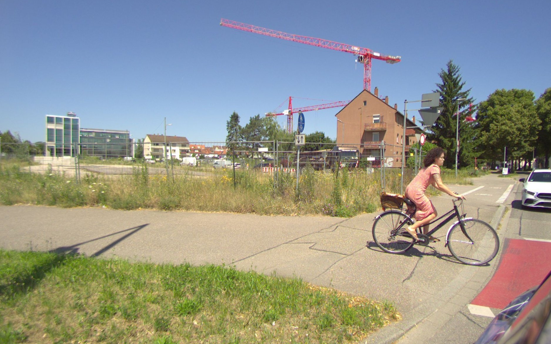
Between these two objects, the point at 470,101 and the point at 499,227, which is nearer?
the point at 499,227

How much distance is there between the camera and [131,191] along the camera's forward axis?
863 centimetres

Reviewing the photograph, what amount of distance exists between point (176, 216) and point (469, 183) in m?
24.8

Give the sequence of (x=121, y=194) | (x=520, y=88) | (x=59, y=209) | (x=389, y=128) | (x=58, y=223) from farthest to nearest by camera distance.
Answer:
1. (x=520, y=88)
2. (x=389, y=128)
3. (x=121, y=194)
4. (x=59, y=209)
5. (x=58, y=223)

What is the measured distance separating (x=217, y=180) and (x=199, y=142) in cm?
197

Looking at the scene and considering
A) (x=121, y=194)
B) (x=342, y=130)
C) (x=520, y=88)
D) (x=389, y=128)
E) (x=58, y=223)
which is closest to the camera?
(x=58, y=223)

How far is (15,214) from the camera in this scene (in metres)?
7.43

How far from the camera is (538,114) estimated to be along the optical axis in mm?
52556

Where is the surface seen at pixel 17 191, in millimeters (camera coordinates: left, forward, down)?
(8113, 9144, 579)

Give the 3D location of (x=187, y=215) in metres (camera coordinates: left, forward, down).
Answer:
(2.28, 7.58, 1.07)

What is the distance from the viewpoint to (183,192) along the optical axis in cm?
861

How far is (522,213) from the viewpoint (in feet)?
30.4

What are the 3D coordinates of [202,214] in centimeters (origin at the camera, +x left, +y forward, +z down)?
(191, 767, 107)

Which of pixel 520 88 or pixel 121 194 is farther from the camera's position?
pixel 520 88

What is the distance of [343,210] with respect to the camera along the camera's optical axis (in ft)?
25.4

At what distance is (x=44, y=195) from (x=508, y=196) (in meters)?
19.4

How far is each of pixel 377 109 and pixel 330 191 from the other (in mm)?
41670

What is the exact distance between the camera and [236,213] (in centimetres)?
786

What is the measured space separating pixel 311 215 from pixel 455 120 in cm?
5184

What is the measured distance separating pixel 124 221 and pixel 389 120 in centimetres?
4446

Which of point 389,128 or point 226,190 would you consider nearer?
point 226,190

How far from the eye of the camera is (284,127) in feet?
232

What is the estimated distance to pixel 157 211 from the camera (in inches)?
312
